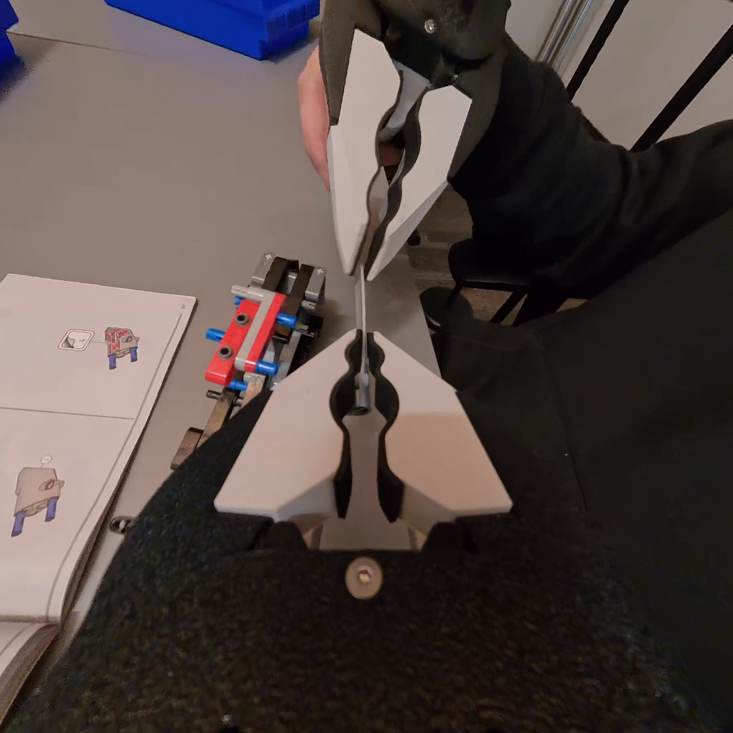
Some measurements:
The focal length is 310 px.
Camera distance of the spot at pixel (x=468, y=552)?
Roughly 5.9cm.

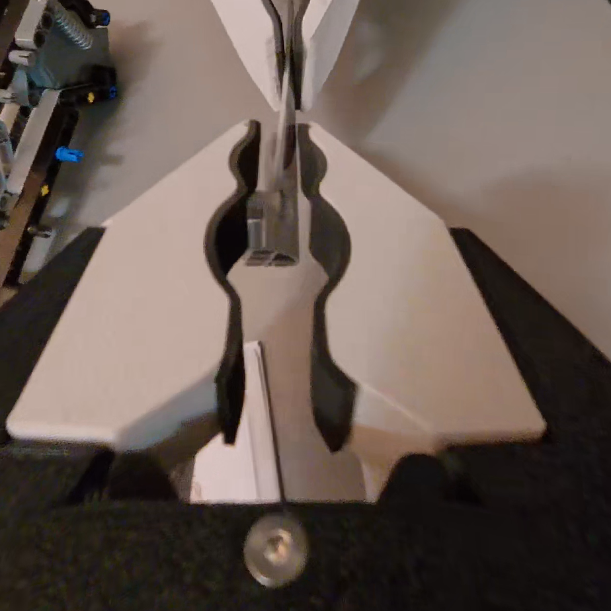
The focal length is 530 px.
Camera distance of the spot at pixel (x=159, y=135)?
Roughly 22.7cm.

